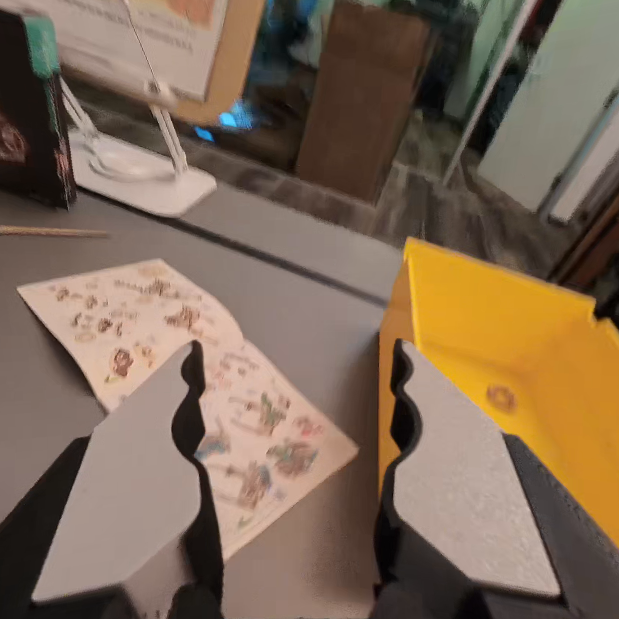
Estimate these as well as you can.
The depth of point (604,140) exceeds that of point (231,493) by 10.7 feet.
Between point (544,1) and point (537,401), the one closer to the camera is point (537,401).
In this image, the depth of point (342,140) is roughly 9.1 feet.
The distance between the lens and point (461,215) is 11.1 feet.
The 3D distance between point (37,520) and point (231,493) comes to 0.7 feet.
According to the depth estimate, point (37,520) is 0.2 feet from the camera.
